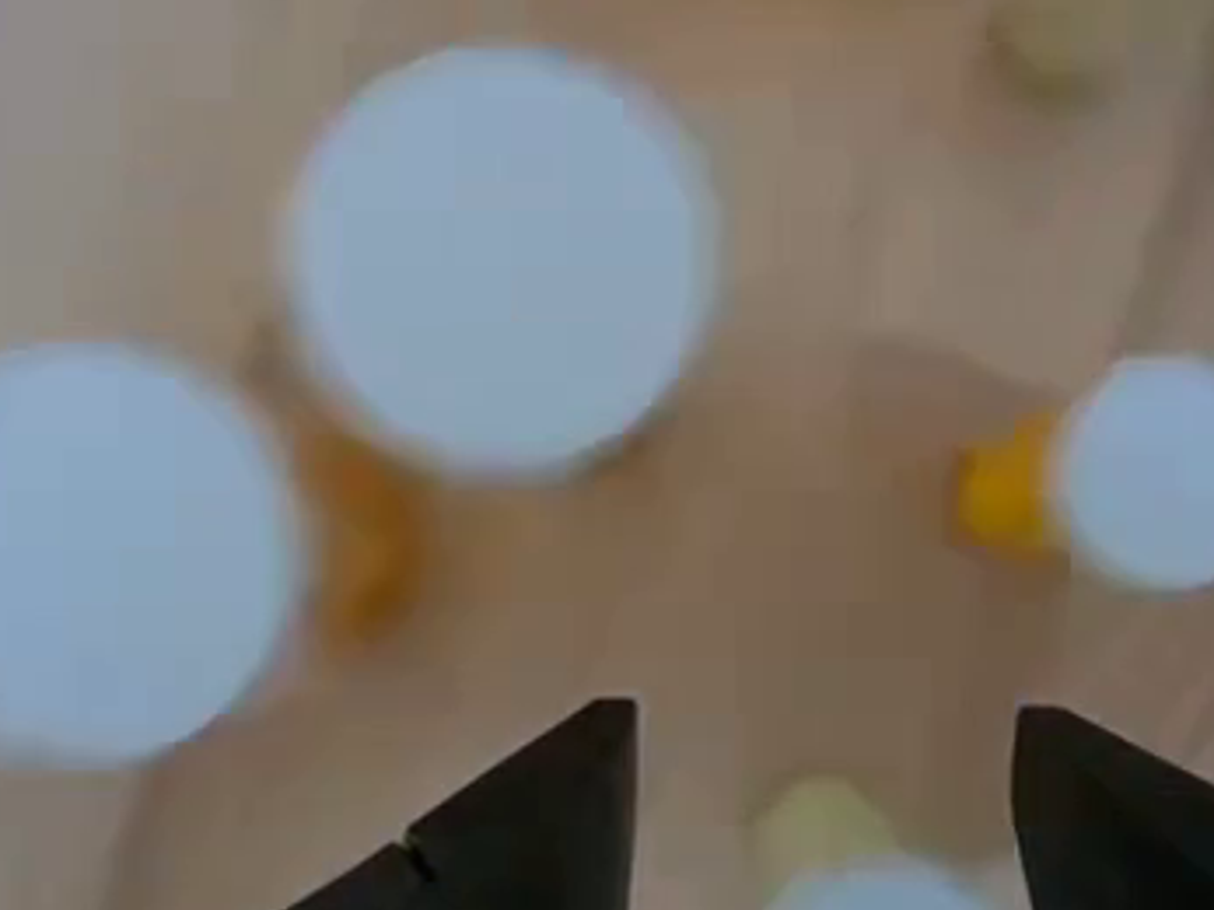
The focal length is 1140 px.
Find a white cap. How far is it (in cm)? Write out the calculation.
Position in the image: (505, 215)
Edges: (285, 264), (715, 264)
Span in pixels = 715 - 285 = 430 px
Actual span ~ 4.5 cm
Distance = focal length * actual span / span in pixels = 1140 * 4.5 / 430 = 11.9 cm
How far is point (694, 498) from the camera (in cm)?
18.5
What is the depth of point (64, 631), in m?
0.12
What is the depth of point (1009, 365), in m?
0.19
